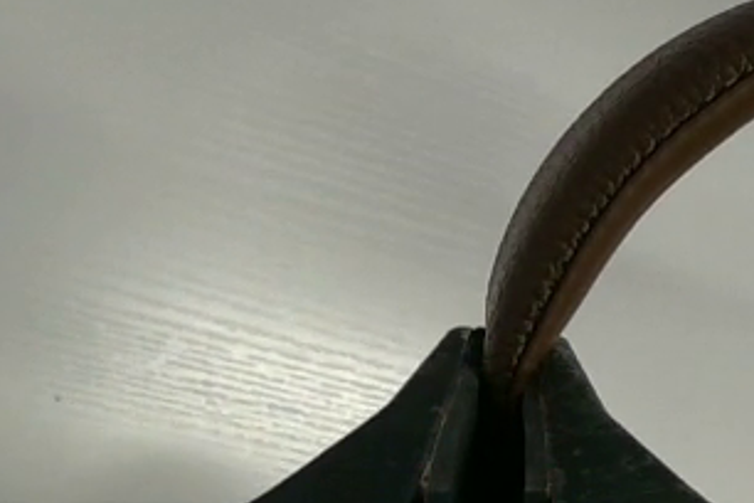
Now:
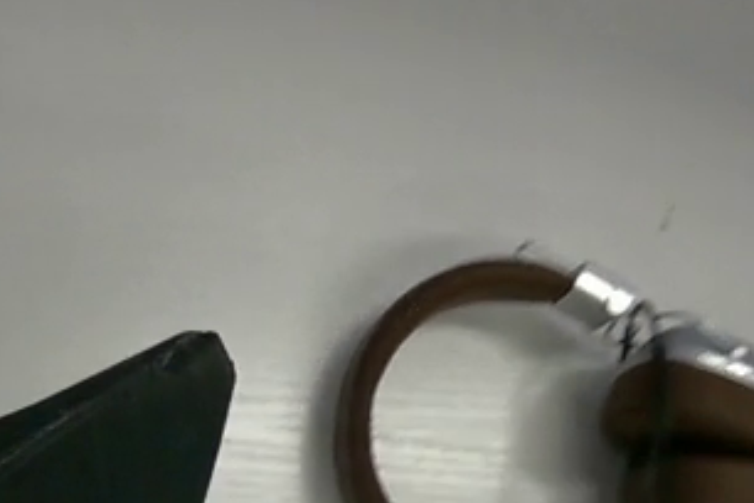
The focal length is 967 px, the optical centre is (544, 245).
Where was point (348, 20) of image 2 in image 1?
out of view
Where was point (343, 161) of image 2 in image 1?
[540, 15]
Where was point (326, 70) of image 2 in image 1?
out of view
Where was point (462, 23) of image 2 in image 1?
out of view
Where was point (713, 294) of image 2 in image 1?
out of view
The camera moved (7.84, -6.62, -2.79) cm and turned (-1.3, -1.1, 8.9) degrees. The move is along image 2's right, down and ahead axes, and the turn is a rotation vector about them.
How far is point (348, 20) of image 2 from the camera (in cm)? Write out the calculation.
Match in image 1: out of view, so can't triangulate
Depth: about 45.3 cm
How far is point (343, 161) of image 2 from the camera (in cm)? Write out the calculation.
Match in image 1: (540, 15)
Lens distortion: small
With the camera's turn undone = (540, 15) rotated by (1.3, 1.1, -8.9) degrees = (521, -6)
Parallax in x = 521 - 343 = 178 px
Pixels from centre = 521 - 544 = -23 px
Depth = (focal length * move right - pixels from centre * move ahead) / parallax = (967 * 7.84 - (-23) * (-2.79)) / 178 = (7581.28 - 64.17) / 178 = 7517.11 / 178 = 42.2 cm
